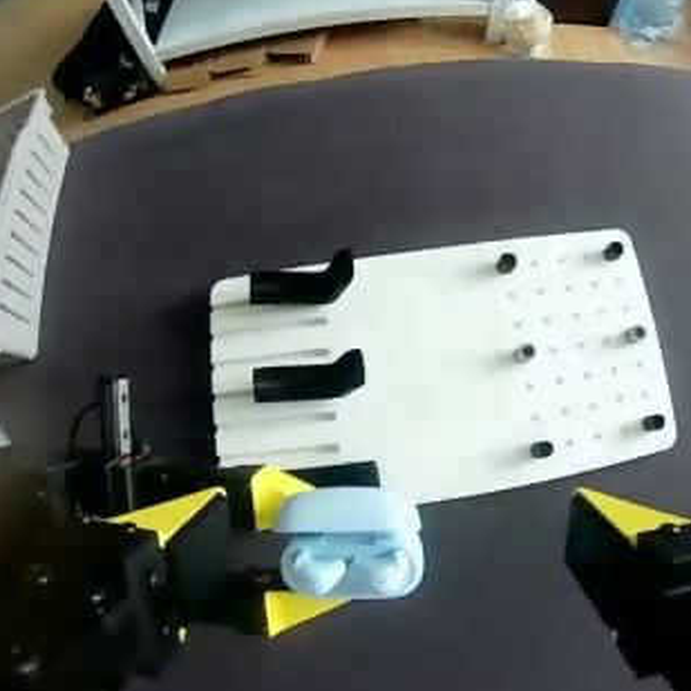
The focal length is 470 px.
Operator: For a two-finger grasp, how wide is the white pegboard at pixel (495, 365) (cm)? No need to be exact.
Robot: 16 cm
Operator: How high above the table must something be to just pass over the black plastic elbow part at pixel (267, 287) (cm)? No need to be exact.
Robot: 4 cm
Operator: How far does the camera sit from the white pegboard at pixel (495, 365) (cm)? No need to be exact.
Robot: 29 cm
